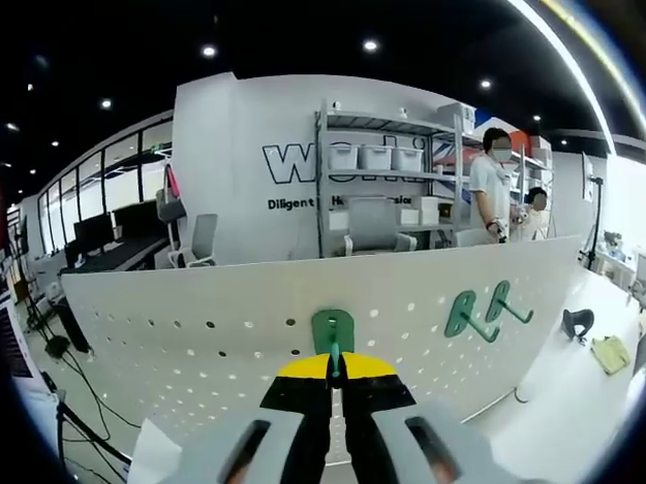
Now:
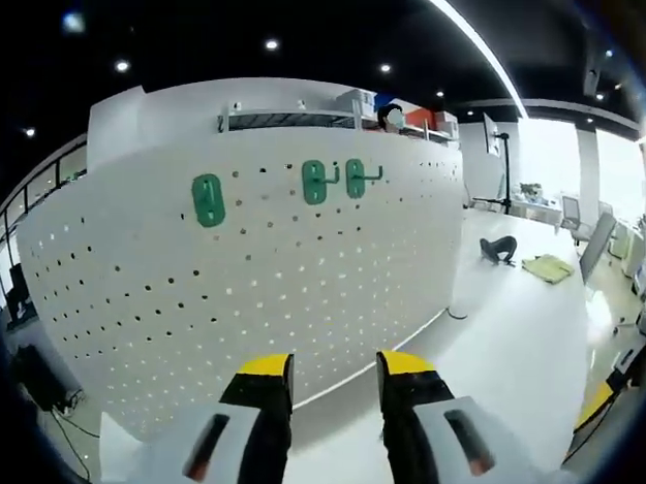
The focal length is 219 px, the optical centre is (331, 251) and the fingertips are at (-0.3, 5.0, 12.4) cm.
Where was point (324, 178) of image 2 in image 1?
[471, 310]
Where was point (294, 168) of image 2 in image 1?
[444, 304]
